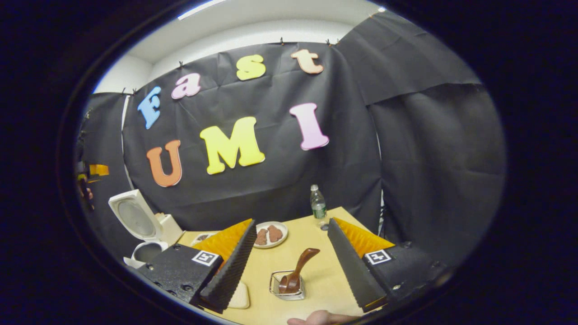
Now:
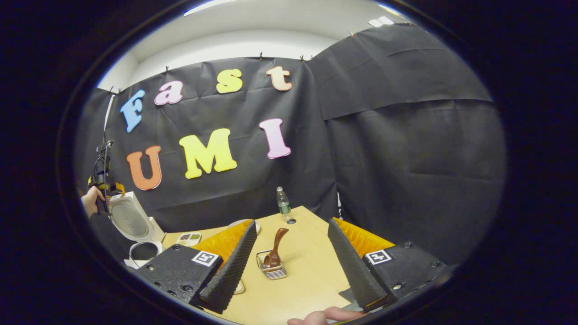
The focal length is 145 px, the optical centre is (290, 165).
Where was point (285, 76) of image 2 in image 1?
[314, 59]
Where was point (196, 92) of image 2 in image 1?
[215, 81]
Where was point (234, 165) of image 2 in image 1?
[261, 158]
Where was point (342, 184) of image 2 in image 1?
[387, 181]
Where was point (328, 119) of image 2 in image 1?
[369, 104]
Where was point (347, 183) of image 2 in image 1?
[394, 180]
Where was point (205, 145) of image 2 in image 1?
[228, 136]
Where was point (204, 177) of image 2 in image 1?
[227, 172]
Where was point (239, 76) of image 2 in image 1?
[261, 62]
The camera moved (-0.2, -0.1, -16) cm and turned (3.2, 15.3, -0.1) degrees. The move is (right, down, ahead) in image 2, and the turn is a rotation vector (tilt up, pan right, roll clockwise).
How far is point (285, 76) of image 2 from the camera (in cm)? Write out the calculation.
Match in image 1: (314, 59)
Lens distortion: too large to triangulate
Depth by eye ≈ 104.7 cm
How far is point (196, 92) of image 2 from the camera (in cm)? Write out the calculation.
Match in image 1: (215, 81)
Lens distortion: too large to triangulate
Depth by eye ≈ 77.5 cm
